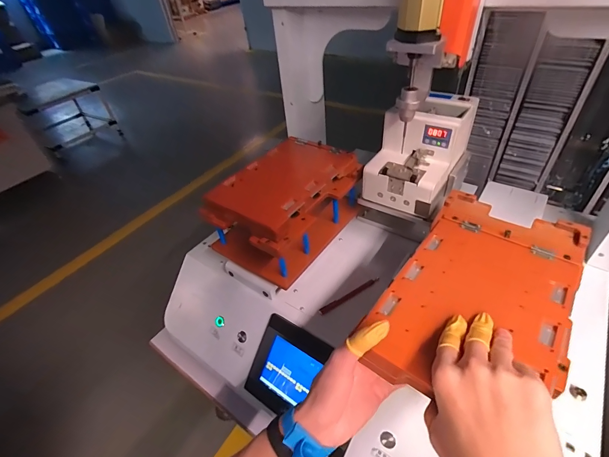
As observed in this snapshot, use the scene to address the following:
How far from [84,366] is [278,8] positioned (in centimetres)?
118.8

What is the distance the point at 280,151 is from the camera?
627 mm

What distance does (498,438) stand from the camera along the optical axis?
20.9 cm

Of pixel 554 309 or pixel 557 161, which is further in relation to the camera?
pixel 557 161

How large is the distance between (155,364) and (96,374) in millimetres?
175

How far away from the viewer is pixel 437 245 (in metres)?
0.412

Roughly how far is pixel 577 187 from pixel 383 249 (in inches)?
34.73

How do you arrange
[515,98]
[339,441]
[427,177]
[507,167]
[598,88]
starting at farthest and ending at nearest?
[507,167] → [515,98] → [598,88] → [427,177] → [339,441]

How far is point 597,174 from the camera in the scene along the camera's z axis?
990 millimetres

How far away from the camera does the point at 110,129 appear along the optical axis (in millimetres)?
2439

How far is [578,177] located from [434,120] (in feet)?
2.891

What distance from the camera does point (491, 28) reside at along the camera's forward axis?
987 millimetres

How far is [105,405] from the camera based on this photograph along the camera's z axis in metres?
0.996

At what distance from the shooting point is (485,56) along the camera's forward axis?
3.450 ft

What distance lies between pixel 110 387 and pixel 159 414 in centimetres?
18.0

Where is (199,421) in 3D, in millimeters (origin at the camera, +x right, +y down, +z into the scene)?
(-364, 665, 1101)

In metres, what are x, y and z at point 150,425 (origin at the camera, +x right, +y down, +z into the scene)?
(-0.497, 0.637, 1.032)

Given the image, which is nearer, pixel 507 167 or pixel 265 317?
pixel 265 317

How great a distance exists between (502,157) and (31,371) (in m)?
1.766

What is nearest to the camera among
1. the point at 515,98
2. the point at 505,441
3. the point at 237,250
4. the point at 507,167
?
the point at 505,441

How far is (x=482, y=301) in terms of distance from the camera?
1.118 ft

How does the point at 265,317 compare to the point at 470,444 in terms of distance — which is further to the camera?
the point at 265,317

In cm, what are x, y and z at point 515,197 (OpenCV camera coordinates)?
(44.8, -6.5, 67.6)
